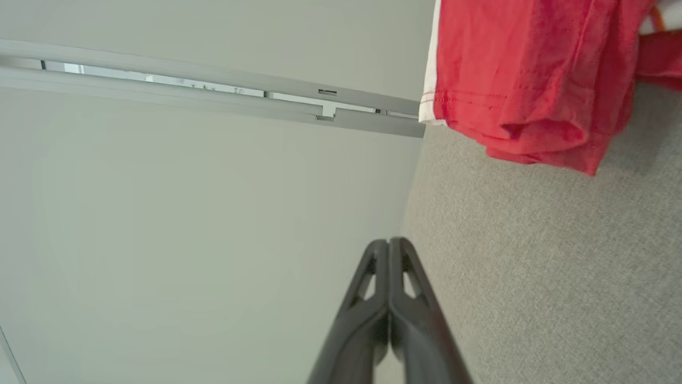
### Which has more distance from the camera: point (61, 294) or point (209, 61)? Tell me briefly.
Farther: point (61, 294)

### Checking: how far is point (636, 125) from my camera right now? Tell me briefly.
160 millimeters or so.

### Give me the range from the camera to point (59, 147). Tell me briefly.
Roughly 787 millimeters from the viewpoint.

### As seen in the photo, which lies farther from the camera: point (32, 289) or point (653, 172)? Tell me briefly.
Point (32, 289) lies farther out.

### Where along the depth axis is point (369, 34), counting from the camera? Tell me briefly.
It's roughly 727 millimeters from the lens.

